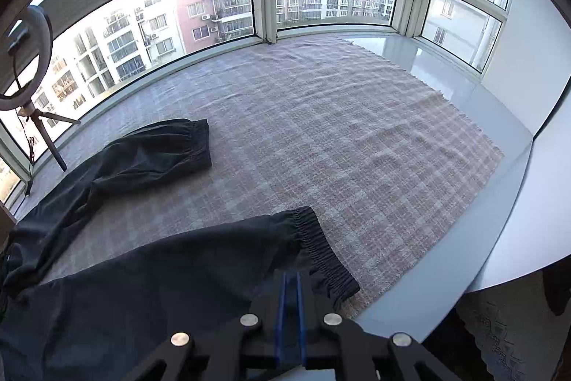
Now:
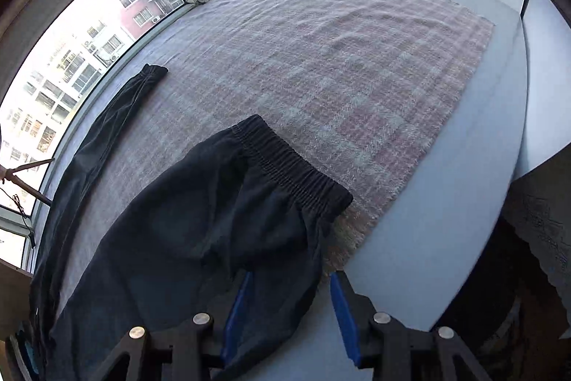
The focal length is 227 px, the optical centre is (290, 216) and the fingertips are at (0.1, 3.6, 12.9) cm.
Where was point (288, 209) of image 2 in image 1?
[322, 287]
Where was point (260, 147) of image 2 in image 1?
[311, 236]
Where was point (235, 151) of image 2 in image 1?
[294, 234]
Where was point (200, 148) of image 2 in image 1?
[267, 221]
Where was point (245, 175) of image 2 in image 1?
[298, 254]
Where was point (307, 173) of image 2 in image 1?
[338, 267]
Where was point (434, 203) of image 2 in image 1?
[404, 302]
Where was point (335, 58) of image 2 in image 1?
[373, 173]
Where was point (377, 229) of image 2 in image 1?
[366, 311]
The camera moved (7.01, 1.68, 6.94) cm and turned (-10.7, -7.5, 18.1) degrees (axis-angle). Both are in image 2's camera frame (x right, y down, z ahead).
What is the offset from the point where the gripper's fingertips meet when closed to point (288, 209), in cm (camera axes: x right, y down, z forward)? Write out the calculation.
Same point in image 1: (322, 287)
Lens distortion: small
Without the rotation = (322, 287) rotated by (10.7, 7.5, -18.1) degrees = (365, 227)
Shift in x = 365 − 288 = 77 px
Pixels from centre = 365 − 290 = 75 px
Depth = (focal length × move right − pixels from centre × move ahead) / shift = (227 × 7.01 − 75 × 6.94) / 77 = (1591.27 − 520.5) / 77 = 1070.77 / 77 = 13.9 cm
Right of the camera = (x − centre x) × depth / focal length = (288 − 290) × 13.9 / 227 = -0.1 cm
Down from the camera = (y − centre y) × depth / focal length = (209 − 216) × 13.9 / 227 = -0.4 cm
Offset = (right, down, depth) − fingertips = (-0.1, -0.4, 13.9) − (0.1, 3.6, 12.9) = (-0.2, -4.0, 1.0) cm
Is that point where the fingertips would close? no
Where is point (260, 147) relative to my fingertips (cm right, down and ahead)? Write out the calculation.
Same point in image 1: (311, 236)
Lens distortion: small
Without the rotation = (311, 236) rotated by (10.7, 7.5, -18.1) degrees = (340, 182)
Shift in x = 340 − 260 = 80 px
Pixels from centre = 340 − 290 = 50 px
Depth = (focal length × move right − pixels from centre × move ahead) / shift = (227 × 7.01 − 50 × 6.94) / 80 = (1591.27 − 347) / 80 = 1244.27 / 80 = 15.6 cm
Right of the camera ≈ -2.1 cm
Down from the camera ≈ -5.0 cm
Offset = (right, down, depth) − fingertips = (-2.1, -5.0, 15.6) − (0.1, 3.6, 12.9) = (-2.2, -8.6, 2.7) cm
Is that point where the fingertips would close? no
